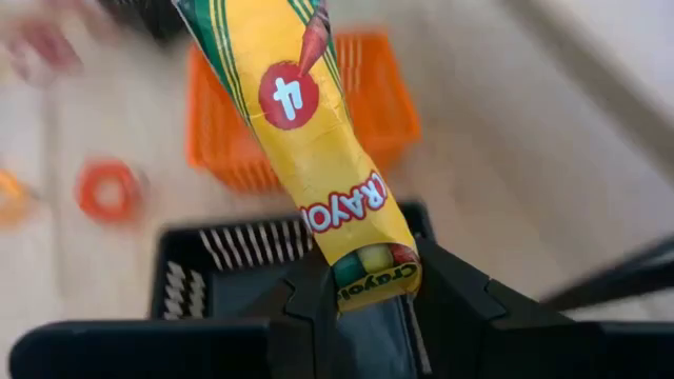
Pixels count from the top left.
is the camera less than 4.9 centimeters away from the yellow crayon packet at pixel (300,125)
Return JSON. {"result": false}
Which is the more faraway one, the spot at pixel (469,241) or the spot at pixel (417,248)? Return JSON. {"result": "spot at pixel (469,241)"}
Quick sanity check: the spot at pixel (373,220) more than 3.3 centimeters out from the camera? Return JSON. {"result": true}
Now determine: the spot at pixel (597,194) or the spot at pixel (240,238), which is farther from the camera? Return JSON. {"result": "spot at pixel (597,194)"}
